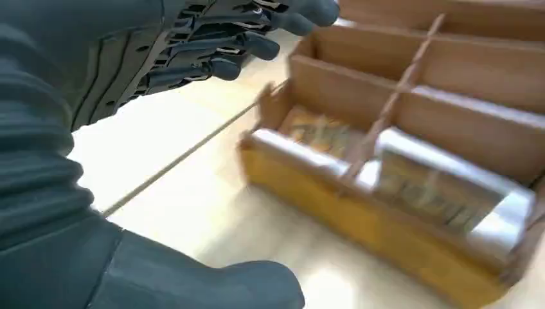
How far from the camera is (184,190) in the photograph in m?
0.279

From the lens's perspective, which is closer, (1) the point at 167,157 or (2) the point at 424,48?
(2) the point at 424,48

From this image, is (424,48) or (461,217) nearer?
(461,217)

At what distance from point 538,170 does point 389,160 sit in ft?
0.361

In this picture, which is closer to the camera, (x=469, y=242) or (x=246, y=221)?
(x=469, y=242)

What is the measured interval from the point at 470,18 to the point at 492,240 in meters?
0.158

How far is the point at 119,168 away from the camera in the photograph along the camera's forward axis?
311mm

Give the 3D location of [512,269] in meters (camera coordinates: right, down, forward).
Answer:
(0.123, 0.057, 0.142)

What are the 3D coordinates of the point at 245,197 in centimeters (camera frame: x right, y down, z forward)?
(-2.3, 3.8, 26.5)

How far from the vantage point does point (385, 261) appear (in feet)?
0.679

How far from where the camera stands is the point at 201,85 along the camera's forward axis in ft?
1.461

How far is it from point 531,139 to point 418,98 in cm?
6.7

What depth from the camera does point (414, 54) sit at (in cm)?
21.8

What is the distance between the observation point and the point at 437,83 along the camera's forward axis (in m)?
0.221

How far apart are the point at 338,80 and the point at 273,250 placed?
146 millimetres

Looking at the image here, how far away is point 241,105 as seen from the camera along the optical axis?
0.388 metres

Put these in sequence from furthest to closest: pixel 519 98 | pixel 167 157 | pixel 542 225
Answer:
1. pixel 167 157
2. pixel 519 98
3. pixel 542 225

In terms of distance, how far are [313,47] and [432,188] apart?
180 millimetres

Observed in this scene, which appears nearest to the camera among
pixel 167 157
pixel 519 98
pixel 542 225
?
pixel 542 225

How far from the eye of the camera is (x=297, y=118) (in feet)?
0.888

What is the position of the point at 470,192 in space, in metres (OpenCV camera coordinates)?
(0.090, 0.016, 0.125)

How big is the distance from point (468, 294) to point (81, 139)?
42.7 cm

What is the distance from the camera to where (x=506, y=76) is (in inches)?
7.53
